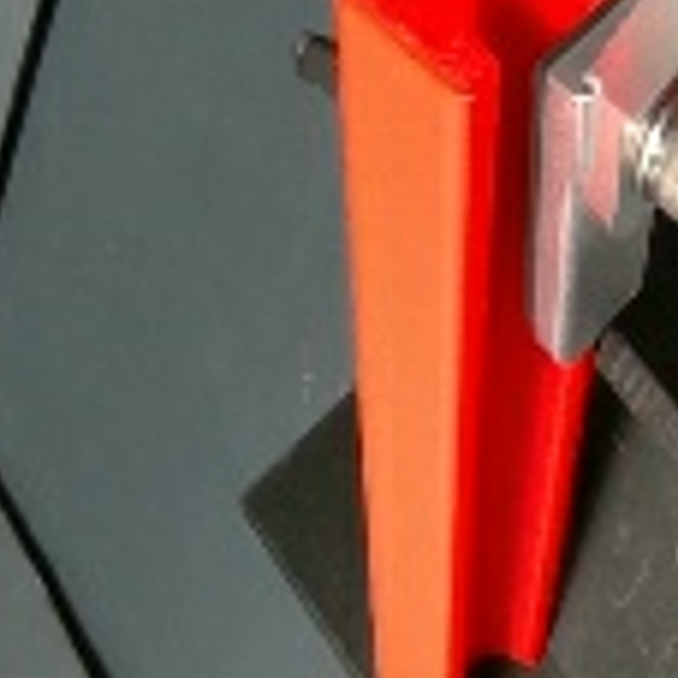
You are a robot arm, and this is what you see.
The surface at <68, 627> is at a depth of 15 inches.
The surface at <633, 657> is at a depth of 8 inches.
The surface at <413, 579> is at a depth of 7 inches.
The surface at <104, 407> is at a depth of 14 inches.
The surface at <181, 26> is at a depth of 12 inches.
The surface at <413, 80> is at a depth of 4 inches.
